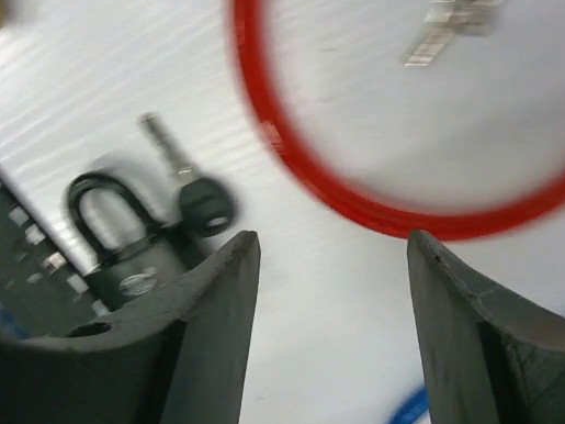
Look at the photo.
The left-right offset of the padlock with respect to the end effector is 90 millimeters to the left.
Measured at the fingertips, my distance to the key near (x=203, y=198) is 93 millimeters.
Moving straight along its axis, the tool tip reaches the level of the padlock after 27 millimeters.
